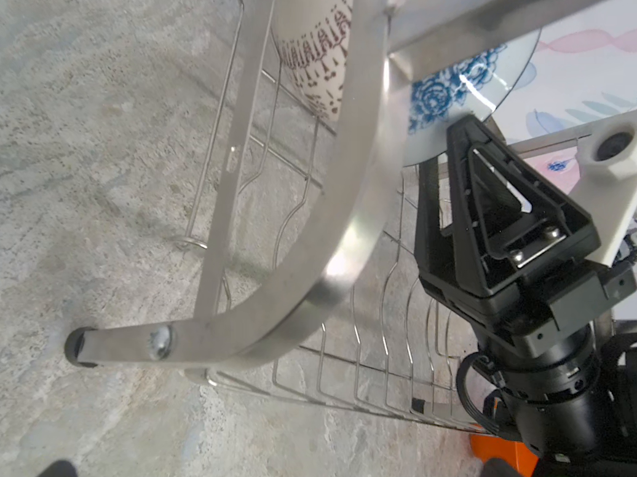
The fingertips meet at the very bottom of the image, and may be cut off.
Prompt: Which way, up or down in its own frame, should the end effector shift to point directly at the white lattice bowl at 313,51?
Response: Up

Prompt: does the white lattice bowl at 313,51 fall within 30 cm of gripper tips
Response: Yes

